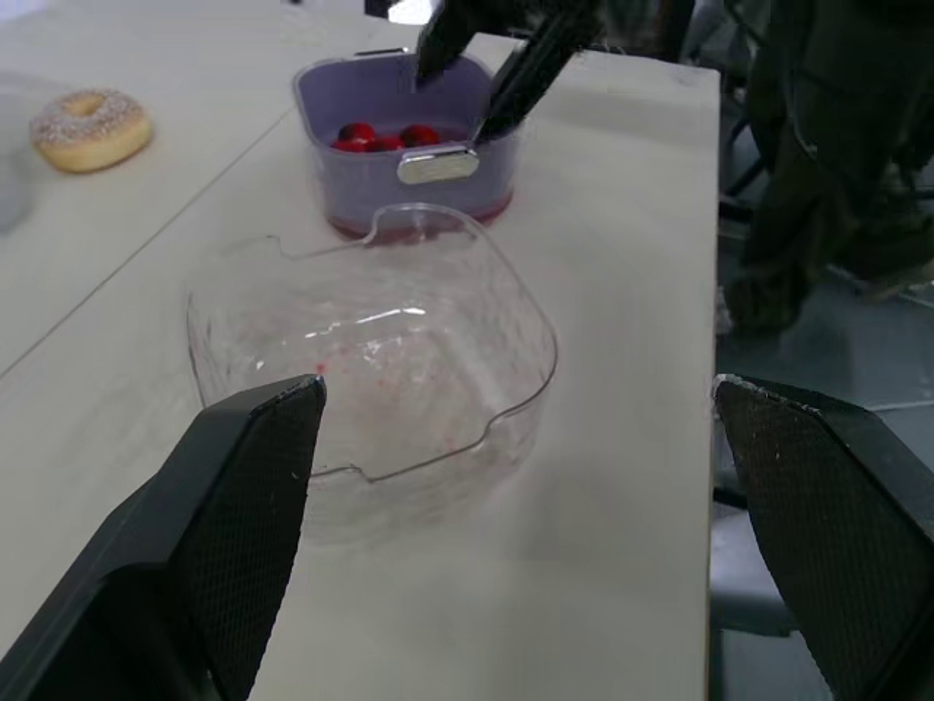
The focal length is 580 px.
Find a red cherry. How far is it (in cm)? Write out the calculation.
Location: (419, 135)
Opposite edges: (400, 137), (436, 133)
Size in the image = √((436 − 400)² + (137 − 133)²) = 36 px
Real size ≈ 2.9 cm
Depth = focal length × real size / size in the image = 580 × 2.9 / 36 = 46.7 cm
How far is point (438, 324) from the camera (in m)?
0.356
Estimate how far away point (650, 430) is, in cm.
31.3
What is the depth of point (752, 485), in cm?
8.9
